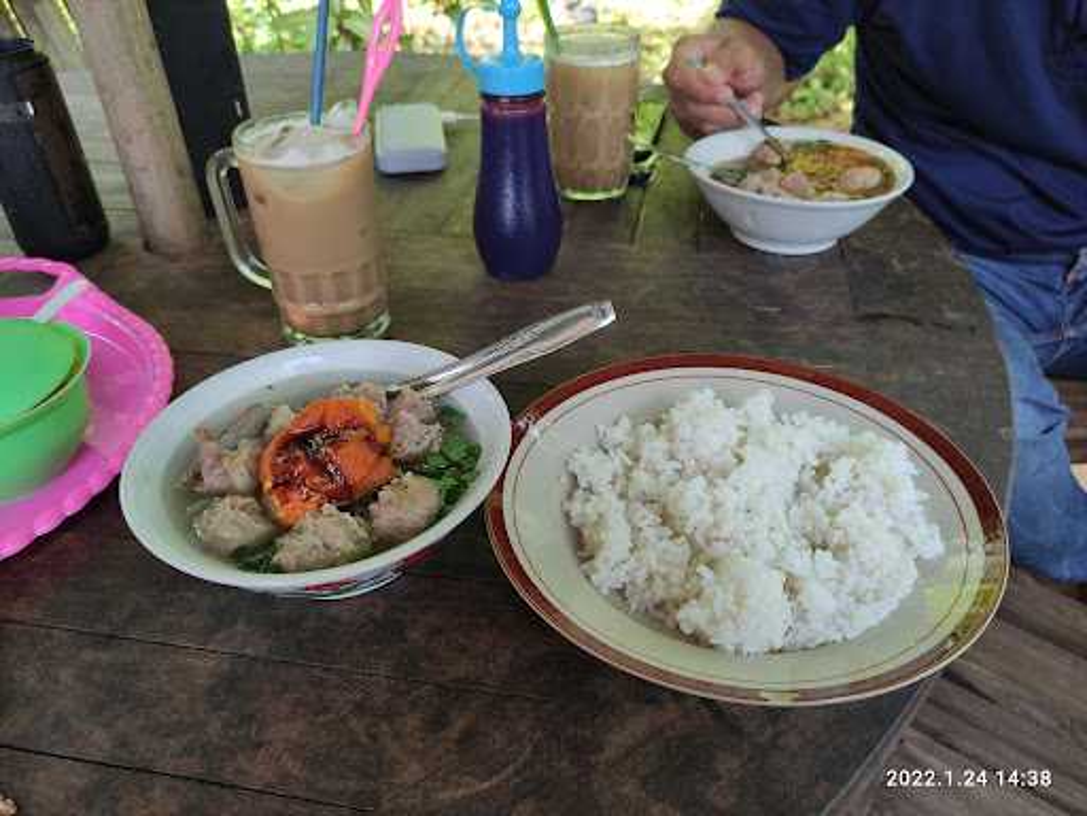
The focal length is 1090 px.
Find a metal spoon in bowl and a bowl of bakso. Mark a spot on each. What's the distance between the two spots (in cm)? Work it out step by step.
Metal spoon in bowl: at (512, 349), depth: about 52.8 cm
Bowl of bakso: at (313, 468), depth: about 47.6 cm
Difference in the image plane: about 10.2 cm
Depth difference = 52.8 - 47.6 = 5.2 cm
Distance = sqrt(difference in the image plane^2 + depth difference^2) = sqrt(10.2^2 + 5.2^2) = 11.4 cm
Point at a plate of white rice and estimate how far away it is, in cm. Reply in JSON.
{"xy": [746, 530], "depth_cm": 48.4}
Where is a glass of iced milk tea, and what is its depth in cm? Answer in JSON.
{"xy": [306, 224], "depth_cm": 59.8}
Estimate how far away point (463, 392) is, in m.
0.52
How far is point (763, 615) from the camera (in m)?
0.43
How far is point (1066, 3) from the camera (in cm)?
76.7
